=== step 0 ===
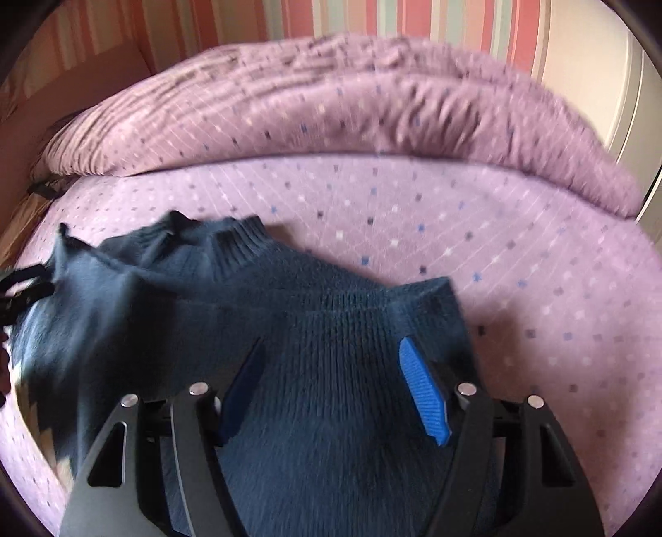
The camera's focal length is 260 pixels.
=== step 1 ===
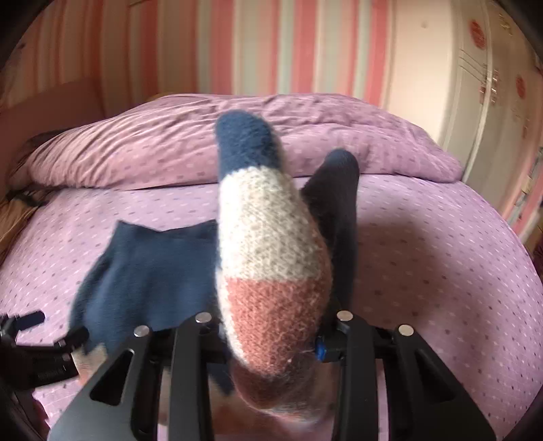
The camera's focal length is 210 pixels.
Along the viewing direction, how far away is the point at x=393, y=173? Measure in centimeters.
57.0 cm.
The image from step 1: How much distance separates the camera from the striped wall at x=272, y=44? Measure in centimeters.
96.3 cm.
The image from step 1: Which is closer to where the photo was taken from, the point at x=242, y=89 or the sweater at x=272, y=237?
The sweater at x=272, y=237.
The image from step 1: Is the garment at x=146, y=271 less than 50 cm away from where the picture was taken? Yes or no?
Yes.
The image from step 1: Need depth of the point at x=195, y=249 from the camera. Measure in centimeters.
30.2 cm.
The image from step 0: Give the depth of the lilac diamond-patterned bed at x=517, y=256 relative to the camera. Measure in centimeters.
21.8 cm.
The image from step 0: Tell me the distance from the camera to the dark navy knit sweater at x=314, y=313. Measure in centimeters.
16.1 cm.
